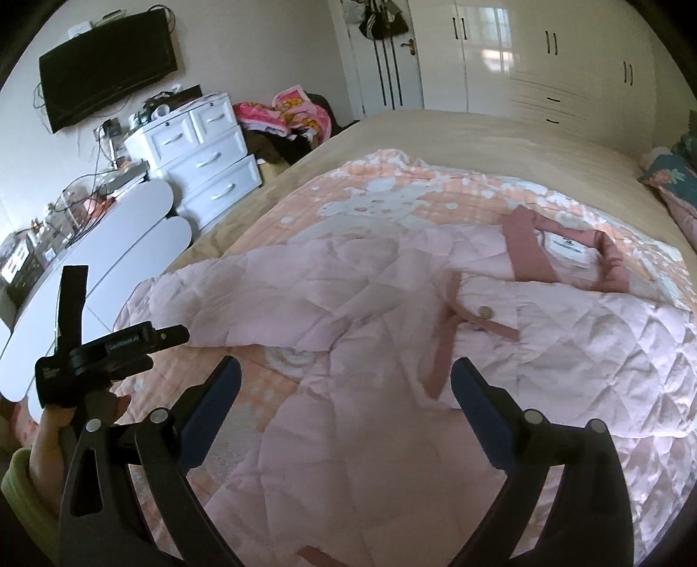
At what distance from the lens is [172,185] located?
0.980 m

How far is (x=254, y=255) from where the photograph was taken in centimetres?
39.3

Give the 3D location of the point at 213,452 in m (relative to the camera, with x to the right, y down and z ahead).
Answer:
(-0.142, 0.176, 0.219)

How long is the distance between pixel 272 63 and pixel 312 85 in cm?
60.1

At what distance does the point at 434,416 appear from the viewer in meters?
0.203

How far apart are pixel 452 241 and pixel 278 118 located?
1563 mm

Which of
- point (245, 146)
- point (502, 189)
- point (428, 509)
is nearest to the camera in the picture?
point (428, 509)

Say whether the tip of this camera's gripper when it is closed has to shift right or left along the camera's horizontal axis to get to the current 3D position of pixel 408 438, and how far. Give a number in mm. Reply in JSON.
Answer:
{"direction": "right", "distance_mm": 50}

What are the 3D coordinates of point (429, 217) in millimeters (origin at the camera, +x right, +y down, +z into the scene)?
(148, -123, 448)

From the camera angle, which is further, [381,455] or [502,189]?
[502,189]

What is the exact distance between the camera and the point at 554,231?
332mm

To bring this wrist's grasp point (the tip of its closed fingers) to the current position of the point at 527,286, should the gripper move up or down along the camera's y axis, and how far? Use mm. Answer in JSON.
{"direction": "up", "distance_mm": 36}

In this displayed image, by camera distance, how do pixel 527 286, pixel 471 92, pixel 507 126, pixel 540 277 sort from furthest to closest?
pixel 471 92 → pixel 507 126 → pixel 540 277 → pixel 527 286

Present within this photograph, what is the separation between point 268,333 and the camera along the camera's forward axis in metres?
0.272

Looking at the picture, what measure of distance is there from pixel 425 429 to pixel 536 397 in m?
0.098

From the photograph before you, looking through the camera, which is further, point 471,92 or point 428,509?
point 471,92

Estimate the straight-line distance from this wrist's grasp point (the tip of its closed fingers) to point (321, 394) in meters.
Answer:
0.124

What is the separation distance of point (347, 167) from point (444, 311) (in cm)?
45.7

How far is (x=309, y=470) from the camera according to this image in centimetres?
18.0

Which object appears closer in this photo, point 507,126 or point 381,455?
point 381,455

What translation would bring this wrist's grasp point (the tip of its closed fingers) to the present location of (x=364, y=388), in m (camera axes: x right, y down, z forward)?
(0.016, 0.056, 0.102)

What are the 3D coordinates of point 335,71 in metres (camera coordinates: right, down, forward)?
(-0.122, -2.429, 2.299)

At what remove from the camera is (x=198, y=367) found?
0.969 feet

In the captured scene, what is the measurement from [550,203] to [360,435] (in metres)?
0.552

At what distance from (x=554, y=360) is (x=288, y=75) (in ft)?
8.484

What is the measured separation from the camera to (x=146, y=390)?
0.904ft

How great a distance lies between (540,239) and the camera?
0.326 m
